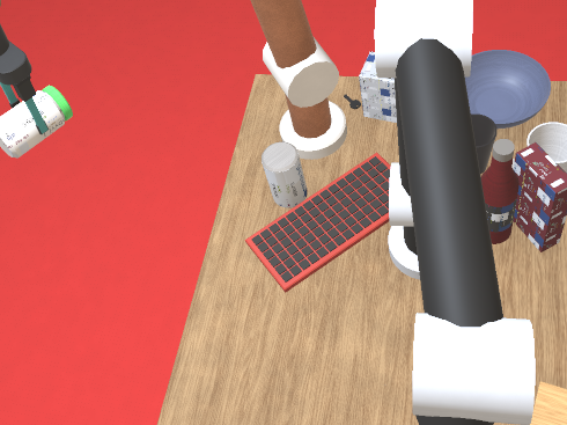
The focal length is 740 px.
From where the camera stands, is the surface at [27, 64] or the keyboard at [325, 224] closer? Reply in plain English. The surface at [27, 64] is nearer the lens.
Distance from camera to the box at [542, 196]: does it exceed 2 metres? Answer yes or no. no
depth from camera for the jar at [23, 125]
Reply in plain English. Approximately 1.09 metres.
